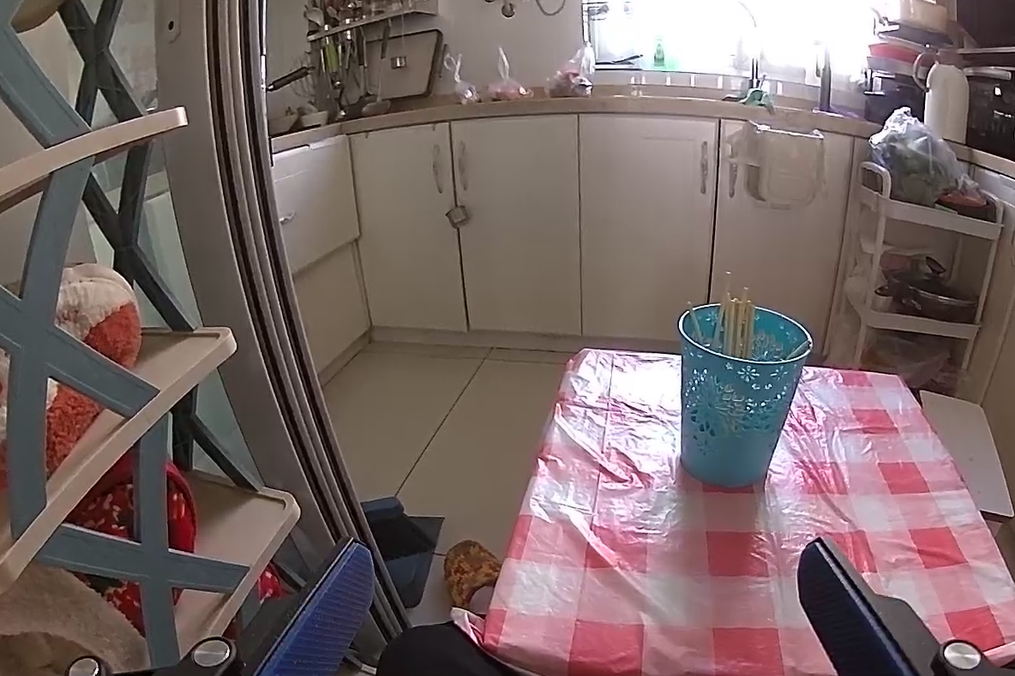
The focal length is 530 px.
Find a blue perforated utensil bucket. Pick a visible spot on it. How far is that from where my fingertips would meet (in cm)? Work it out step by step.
Where the fingertips would meet: at (581, 531), depth ≈ 13.1 cm
Blue perforated utensil bucket: at (741, 403), depth ≈ 46.4 cm
Ahead = object depth − fingertip depth = 46.4 − 13.1 = 33.3 cm
Right of the fingertips ≈ 14.5 cm
Down from the fingertips ≈ -2.6 cm
Distance = √(ahead² + right² + down²) = √(33.3² + 14.5² + (-2.6)²) = 36.4 cm
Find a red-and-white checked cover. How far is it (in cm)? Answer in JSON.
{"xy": [750, 566], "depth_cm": 43.6}
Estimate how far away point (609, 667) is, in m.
0.352
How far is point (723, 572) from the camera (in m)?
0.432
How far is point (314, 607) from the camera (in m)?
0.082
